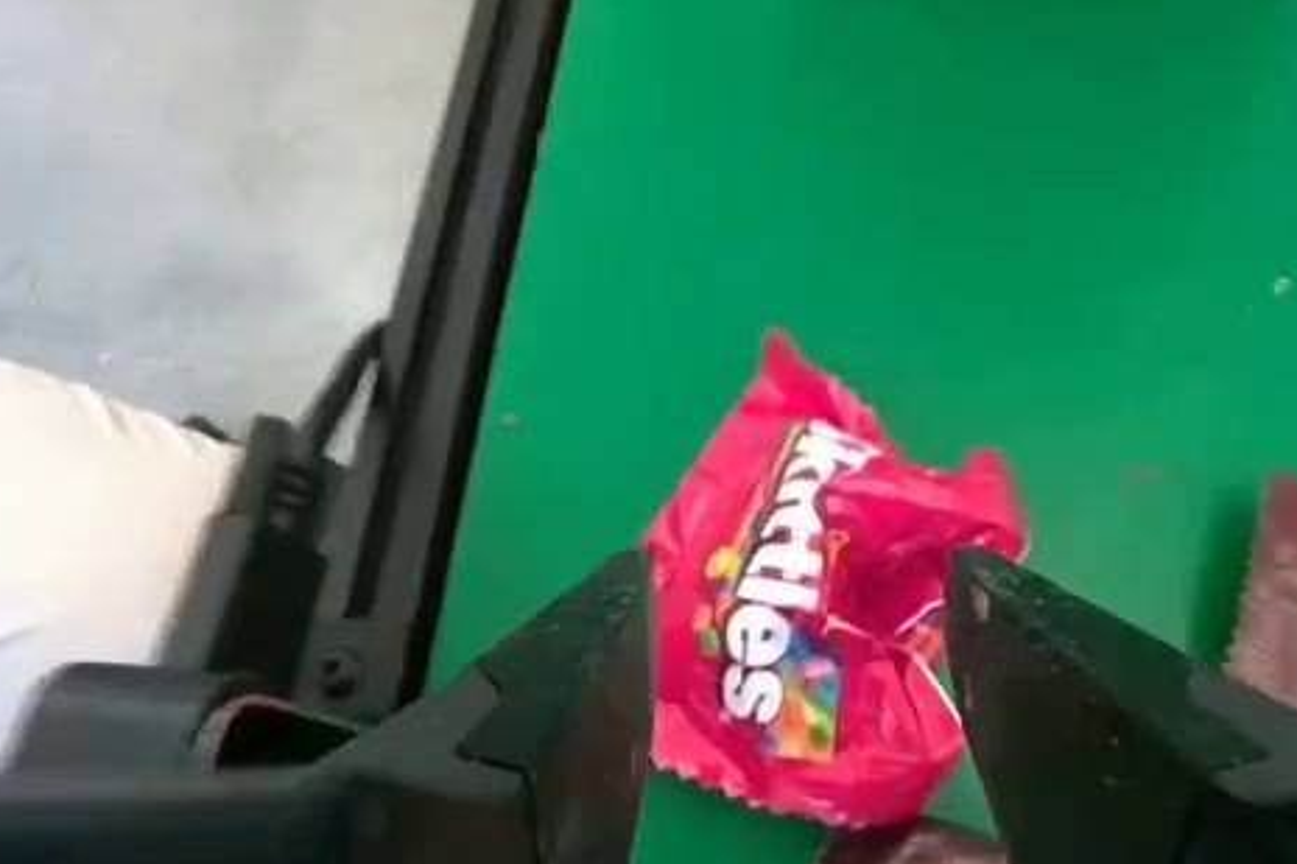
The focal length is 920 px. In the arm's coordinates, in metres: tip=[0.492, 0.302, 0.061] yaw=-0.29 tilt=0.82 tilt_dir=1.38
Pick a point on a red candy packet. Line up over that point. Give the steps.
Red candy packet: at (806, 613)
Going straight down, the gripper lands at: (801, 656)
Offset right in the picture ≈ 0.000 m
Offset up in the picture ≈ 0.006 m
Picture right, in the arm's axes = (cos(yaw), sin(yaw)) = (cos(-0.29), sin(-0.29)) = (0.958, -0.286)
Picture up, in the arm's axes = (-sin(yaw), cos(yaw)) = (0.286, 0.958)
Move = offset right × picture right + offset up × picture up = 0.000 × (0.958, -0.286) + 0.006 × (0.286, 0.958) = (0.002, 0.006) m
New position = tip + move = (0.492, 0.302) + (0.002, 0.006) = (0.494, 0.308) m
Distance to move = √(0.002² + 0.006²) = 0.006 m
Lined up before moving (within 0.02 m)? 0.006 < 0.02, so yes
